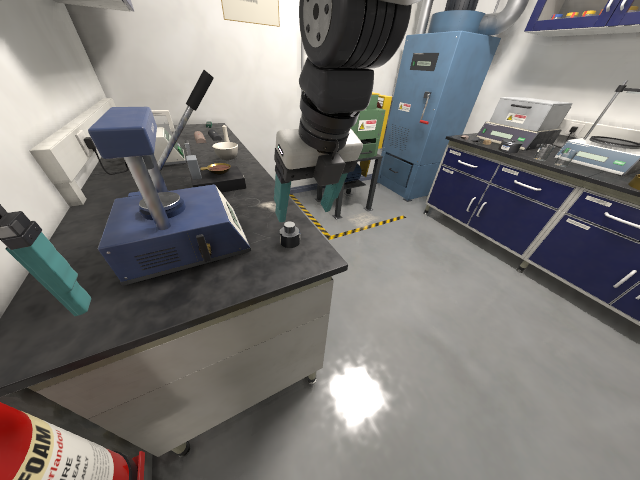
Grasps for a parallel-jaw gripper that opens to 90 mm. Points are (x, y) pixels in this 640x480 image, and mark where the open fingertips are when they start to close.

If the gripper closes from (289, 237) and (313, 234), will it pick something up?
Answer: No

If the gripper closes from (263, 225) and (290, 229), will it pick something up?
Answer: No

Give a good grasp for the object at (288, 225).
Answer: [[277, 235], [302, 233]]

